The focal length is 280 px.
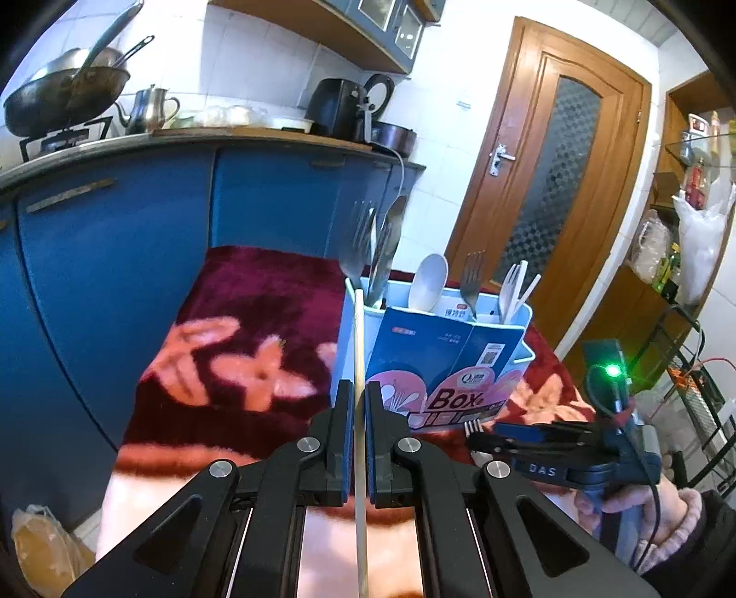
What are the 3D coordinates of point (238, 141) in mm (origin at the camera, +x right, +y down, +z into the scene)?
(-233, -326, 426)

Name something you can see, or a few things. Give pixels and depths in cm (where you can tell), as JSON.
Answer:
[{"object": "light blue utensil holder", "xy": [525, 322]}, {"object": "thin pale chopstick", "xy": [359, 341], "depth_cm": 13.5}, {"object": "red floral cloth", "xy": [258, 295], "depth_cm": 35.3}, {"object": "wooden door", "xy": [552, 175], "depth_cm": 107.2}]

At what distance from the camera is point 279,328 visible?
0.31 meters

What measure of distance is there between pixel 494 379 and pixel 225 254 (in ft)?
1.39

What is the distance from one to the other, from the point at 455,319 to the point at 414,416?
9.5cm

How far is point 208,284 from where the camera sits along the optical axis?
1.125 feet

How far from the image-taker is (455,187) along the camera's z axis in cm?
136.4

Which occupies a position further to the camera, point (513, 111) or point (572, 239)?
point (572, 239)

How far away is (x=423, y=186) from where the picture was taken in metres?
1.44

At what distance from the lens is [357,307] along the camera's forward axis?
0.472 feet

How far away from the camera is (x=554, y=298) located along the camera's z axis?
1320 mm

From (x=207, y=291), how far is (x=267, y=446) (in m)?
0.23

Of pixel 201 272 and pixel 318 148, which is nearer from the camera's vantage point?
pixel 201 272

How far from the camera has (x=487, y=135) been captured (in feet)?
3.74

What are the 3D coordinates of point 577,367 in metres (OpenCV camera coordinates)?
(1.147, 0.280, 1.168)

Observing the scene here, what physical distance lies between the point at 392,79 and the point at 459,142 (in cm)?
55.1

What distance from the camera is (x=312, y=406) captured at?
0.26 m

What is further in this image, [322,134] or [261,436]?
[322,134]
